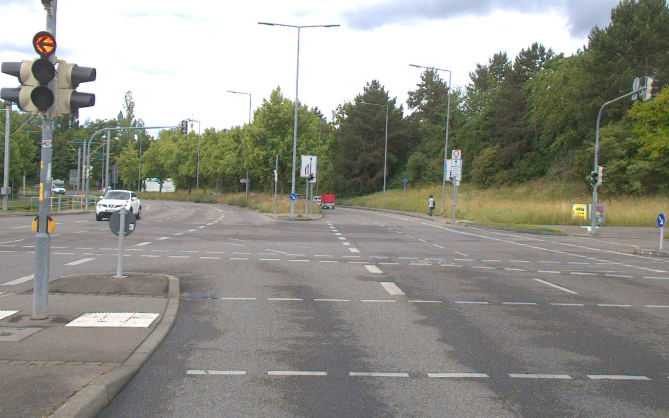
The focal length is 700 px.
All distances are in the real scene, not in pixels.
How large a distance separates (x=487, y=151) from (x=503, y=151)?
5.59 feet

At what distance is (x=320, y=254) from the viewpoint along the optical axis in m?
18.1

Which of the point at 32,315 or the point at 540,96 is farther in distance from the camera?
the point at 540,96

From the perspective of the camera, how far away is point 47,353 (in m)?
6.40

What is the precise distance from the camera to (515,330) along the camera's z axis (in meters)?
8.13

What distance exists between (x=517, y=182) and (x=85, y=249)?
55237 millimetres

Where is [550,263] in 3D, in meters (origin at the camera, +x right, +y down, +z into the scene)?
(5.09, 1.23, 16.58)

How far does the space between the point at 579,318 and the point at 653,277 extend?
18.5 ft

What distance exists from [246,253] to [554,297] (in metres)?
8.98

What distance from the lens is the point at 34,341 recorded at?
22.6 ft

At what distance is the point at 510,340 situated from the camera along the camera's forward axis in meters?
7.61

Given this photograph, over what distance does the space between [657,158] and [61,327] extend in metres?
47.7

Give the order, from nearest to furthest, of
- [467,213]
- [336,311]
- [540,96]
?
1. [336,311]
2. [467,213]
3. [540,96]

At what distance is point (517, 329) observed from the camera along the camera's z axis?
8.18 meters

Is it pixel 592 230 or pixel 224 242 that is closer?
pixel 224 242

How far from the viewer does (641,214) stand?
125 ft

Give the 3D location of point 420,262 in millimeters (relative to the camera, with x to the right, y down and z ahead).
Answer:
(2006, 1184, 16314)

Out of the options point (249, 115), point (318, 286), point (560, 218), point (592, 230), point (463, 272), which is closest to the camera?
point (318, 286)

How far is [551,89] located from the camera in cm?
6079

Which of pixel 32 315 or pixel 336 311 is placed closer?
pixel 32 315

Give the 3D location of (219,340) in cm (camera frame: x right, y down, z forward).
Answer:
(-120, 131, 734)

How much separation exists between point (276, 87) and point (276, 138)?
4.77 meters

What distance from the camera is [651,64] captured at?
53.9 m
